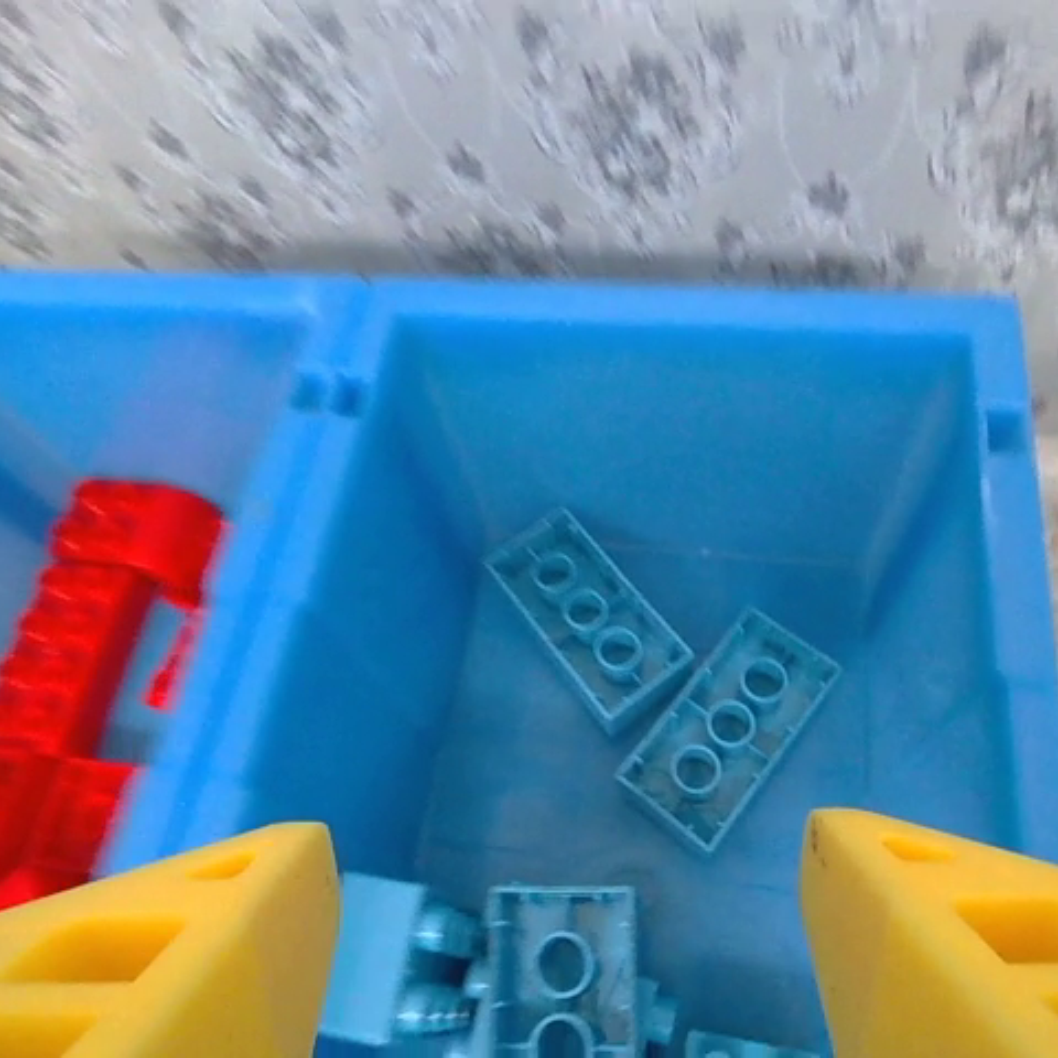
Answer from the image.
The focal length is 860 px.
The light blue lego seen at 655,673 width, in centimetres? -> Roughly 3.3 centimetres.
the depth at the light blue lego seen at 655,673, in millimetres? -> About 260 millimetres.
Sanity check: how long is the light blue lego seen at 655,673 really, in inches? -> Approximately 2.6 inches.
